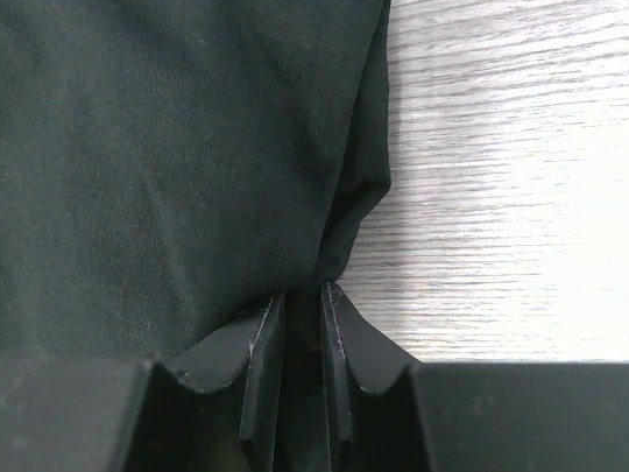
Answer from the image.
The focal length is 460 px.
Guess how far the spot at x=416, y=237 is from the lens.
13.9 cm
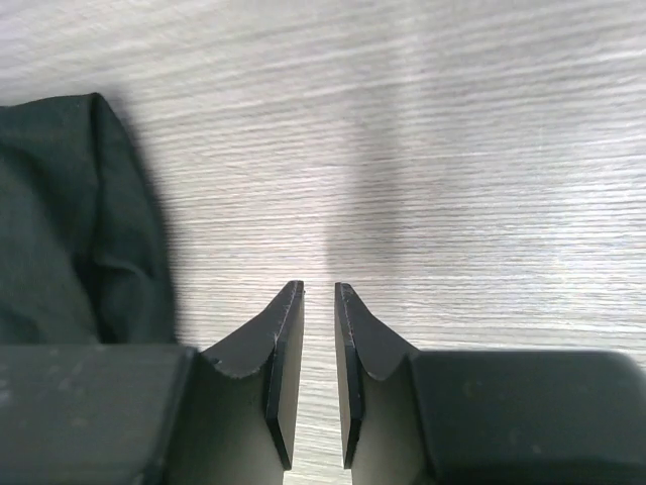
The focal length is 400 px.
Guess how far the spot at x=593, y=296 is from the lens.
15.9 cm
